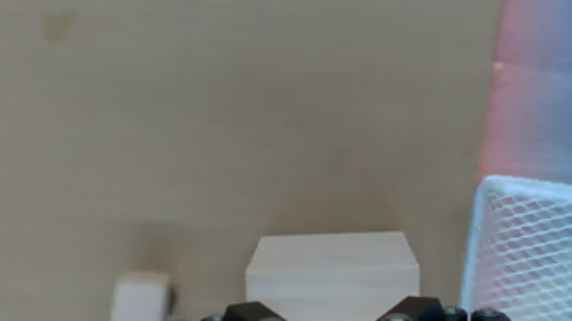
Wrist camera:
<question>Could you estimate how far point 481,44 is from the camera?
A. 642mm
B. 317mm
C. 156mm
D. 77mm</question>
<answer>B.</answer>
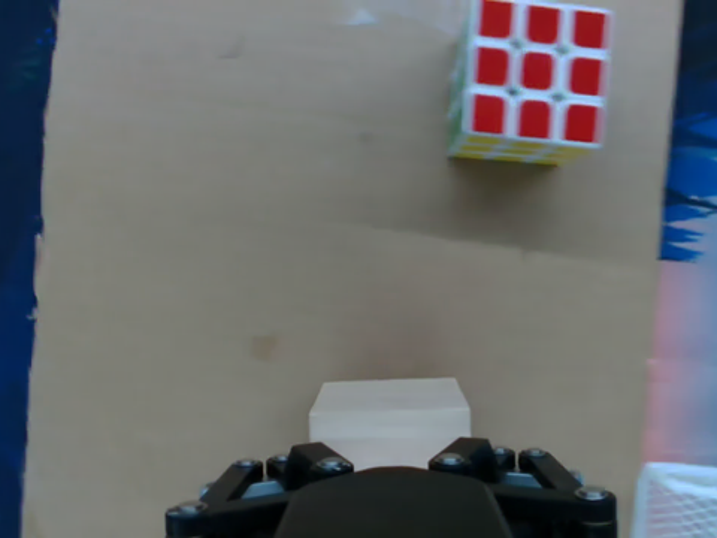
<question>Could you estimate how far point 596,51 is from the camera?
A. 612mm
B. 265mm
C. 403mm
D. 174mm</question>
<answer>B.</answer>
